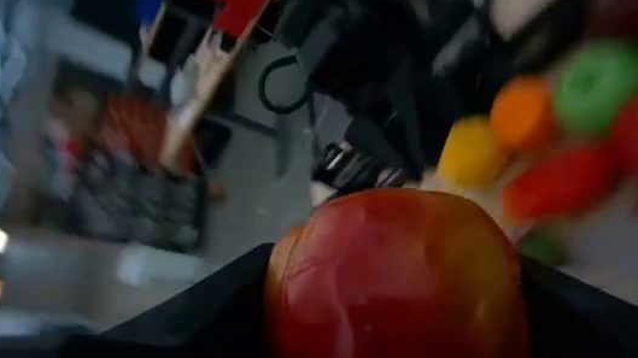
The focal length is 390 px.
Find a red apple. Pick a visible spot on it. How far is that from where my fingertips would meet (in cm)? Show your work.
Where the fingertips would meet: at (387, 264), depth ≈ 11.0 cm
Red apple: at (398, 324), depth ≈ 7.0 cm
Forward = object depth − fingertip depth = 7.0 − 11.0 = -4.0 cm
Right of the fingertips ≈ -0.2 cm
Down from the fingertips ≈ 0.4 cm
Straight-line distance = √(forward² + right² + down²) = √((-4.0)² + (-0.2)² + 0.4²) = 4.0 cm
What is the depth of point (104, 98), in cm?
389.4
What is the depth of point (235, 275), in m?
0.08
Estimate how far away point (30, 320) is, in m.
3.54
